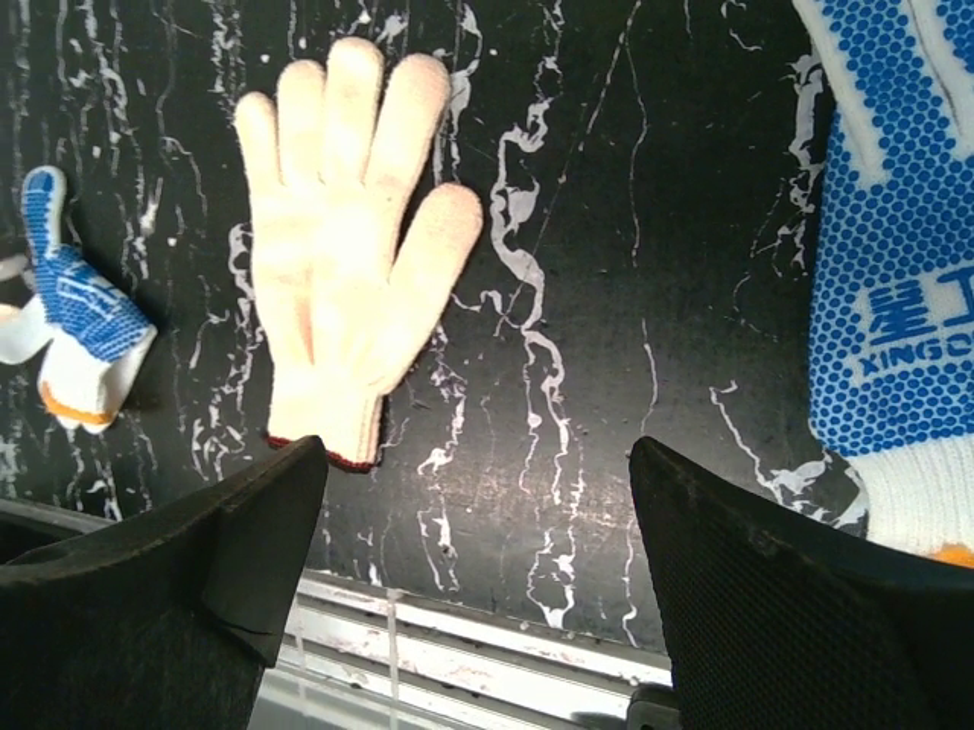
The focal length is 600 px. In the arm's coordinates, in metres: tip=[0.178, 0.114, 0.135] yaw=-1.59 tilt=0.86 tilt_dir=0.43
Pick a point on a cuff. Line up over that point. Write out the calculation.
Cuff: at (921, 482)
Where the gripper would land: (611, 389)
Offset right in the image ~ 0.112 m
Offset up in the image ~ -0.025 m
Image right, in the arm's axes = (cos(yaw), sin(yaw)) = (cos(-1.59), sin(-1.59)) = (-0.019, -1.000)
Image up, in the arm's axes = (-sin(yaw), cos(yaw)) = (1.000, -0.019)
Move = offset right * image right + offset up * image up = 0.112 * (-0.019, -1.000) + (-0.025) * (1.000, -0.019) = (-0.027, -0.112) m
New position = tip + move = (0.178, 0.114) + (-0.027, -0.112) = (0.151, 0.002) m
Length of the move = sqrt((-0.027)**2 + (-0.112)**2) = 0.115 m
Lined up to begin with (within 0.02 m)? 0.115 >= 0.02, so no
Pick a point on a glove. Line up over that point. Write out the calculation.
Glove: at (350, 311)
Where the gripper would land: (611, 389)
Offset right in the image ~ -0.133 m
Offset up in the image ~ 0.032 m
Image right, in the arm's axes = (cos(yaw), sin(yaw)) = (cos(-1.59), sin(-1.59)) = (-0.019, -1.000)
Image up, in the arm's axes = (-sin(yaw), cos(yaw)) = (1.000, -0.019)
Move = offset right * image right + offset up * image up = -0.133 * (-0.019, -1.000) + 0.032 * (1.000, -0.019) = (0.035, 0.132) m
New position = tip + move = (0.178, 0.114) + (0.035, 0.132) = (0.213, 0.246) m
Length of the move = sqrt(0.035**2 + 0.132**2) = 0.137 m
Lined up to begin with (within 0.02 m)? 0.137 >= 0.02, so no
